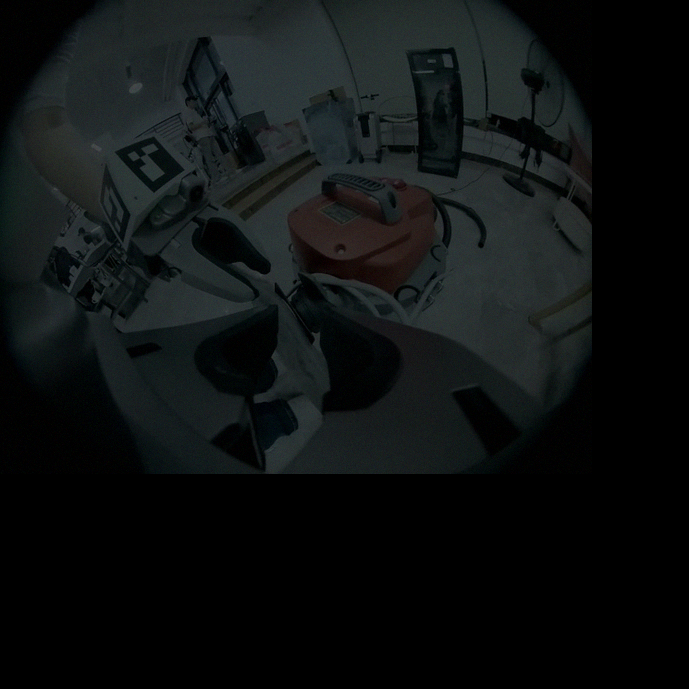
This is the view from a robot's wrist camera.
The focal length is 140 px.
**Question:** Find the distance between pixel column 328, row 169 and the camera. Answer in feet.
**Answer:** Looks like 5.5 feet.

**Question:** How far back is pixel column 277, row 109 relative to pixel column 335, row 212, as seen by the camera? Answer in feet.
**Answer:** I'd say 6.3 feet.

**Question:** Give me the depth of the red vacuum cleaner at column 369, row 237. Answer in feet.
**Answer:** Somewhere near 0.5 feet.

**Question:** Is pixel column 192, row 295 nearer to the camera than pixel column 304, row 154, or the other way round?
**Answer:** Pixel column 192, row 295 is nearer the lens.

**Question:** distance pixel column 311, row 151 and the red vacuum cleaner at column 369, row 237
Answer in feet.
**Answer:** Approximately 8.8 feet.

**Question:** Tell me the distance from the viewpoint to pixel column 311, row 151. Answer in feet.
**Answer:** Maybe 7.6 feet.

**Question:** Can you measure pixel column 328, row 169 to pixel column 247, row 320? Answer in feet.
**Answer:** Just about 6.2 feet.

